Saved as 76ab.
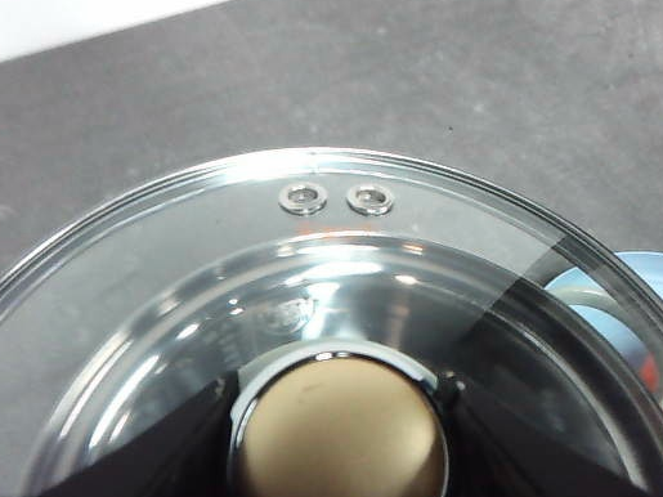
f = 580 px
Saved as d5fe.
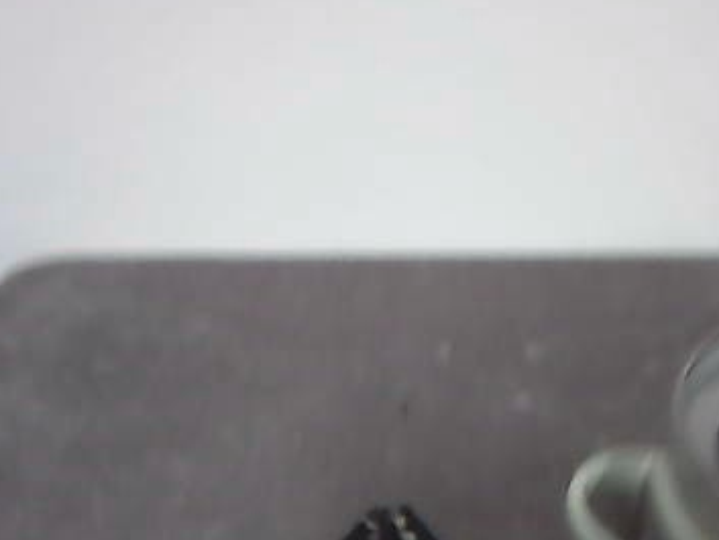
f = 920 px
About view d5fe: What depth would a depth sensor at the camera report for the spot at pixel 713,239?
0.841 m
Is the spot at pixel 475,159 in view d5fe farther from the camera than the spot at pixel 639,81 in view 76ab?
Yes
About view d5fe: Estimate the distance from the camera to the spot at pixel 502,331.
0.677 m
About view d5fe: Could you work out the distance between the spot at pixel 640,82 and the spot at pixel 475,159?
0.149 m
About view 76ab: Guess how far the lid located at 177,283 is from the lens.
0.165 m
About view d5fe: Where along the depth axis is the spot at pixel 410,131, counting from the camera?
0.801 m
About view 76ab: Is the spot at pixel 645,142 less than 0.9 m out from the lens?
Yes
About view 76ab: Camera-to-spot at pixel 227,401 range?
0.113 m
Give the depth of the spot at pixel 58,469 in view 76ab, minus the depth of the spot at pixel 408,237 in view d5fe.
-0.698 m
